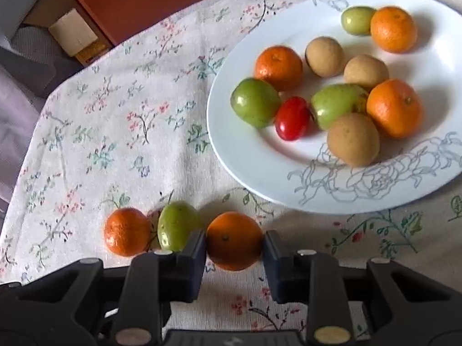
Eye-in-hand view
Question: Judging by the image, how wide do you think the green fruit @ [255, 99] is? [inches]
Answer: The green fruit @ [255, 99]: about 1.2 in.

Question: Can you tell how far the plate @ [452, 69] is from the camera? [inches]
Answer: About 7.0 in.

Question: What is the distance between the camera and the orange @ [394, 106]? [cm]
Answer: Looks like 15.9 cm.

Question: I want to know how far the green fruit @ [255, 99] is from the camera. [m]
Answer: Depth: 0.207 m.

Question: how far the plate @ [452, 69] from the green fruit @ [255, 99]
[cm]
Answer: About 13.2 cm apart.

